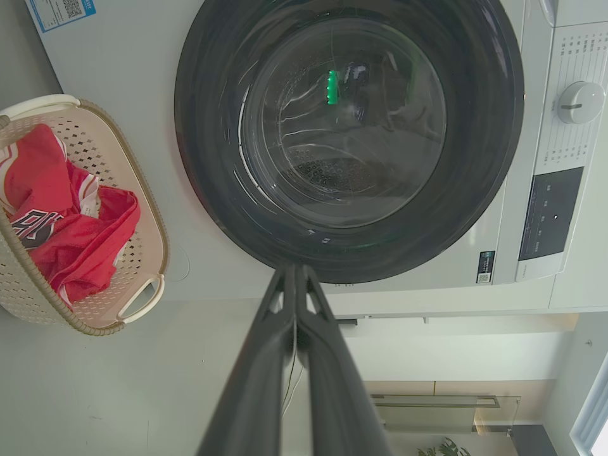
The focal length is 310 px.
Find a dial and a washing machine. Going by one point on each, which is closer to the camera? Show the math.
Dial: at (581, 100), depth ≈ 42.0 cm
Washing machine: at (362, 132), depth ≈ 50.5 cm
Depths: 42.0 < 50.5
Closer: dial
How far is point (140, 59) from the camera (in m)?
0.45
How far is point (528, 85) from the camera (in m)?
0.43
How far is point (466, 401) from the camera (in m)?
3.98
